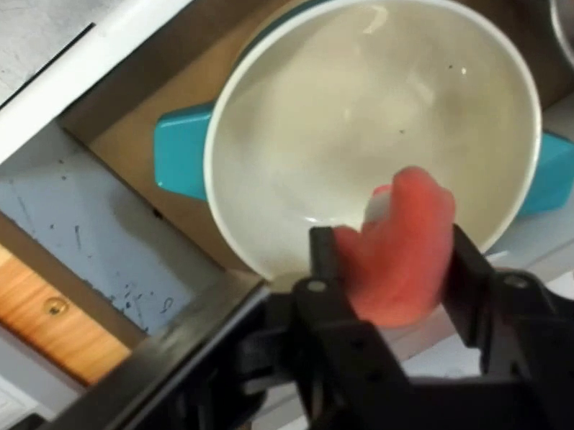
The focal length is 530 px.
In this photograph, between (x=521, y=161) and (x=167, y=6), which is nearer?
(x=167, y=6)

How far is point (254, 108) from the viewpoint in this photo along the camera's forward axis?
20.8 centimetres

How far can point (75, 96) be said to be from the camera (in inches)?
6.00

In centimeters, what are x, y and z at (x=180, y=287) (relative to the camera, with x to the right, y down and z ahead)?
(-5.0, 3.4, 25.1)

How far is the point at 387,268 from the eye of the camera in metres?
0.152

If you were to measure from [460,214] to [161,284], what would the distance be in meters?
0.135

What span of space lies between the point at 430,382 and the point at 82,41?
123 mm

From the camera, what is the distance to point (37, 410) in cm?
19.5

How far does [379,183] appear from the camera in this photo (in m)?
0.234

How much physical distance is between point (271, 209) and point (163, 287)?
6.2cm

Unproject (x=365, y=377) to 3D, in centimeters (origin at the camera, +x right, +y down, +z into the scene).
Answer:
(1.3, 2.7, 8.8)

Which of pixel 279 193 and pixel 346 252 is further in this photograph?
pixel 279 193

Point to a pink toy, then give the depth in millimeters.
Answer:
(398, 254), 153 millimeters

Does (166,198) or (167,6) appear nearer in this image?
(167,6)

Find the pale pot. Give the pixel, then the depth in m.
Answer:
(348, 111), 0.217 m

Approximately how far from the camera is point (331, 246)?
5.95 inches

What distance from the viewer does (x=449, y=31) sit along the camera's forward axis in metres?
0.179

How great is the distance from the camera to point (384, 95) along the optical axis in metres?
0.212

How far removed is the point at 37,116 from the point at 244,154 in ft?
0.263
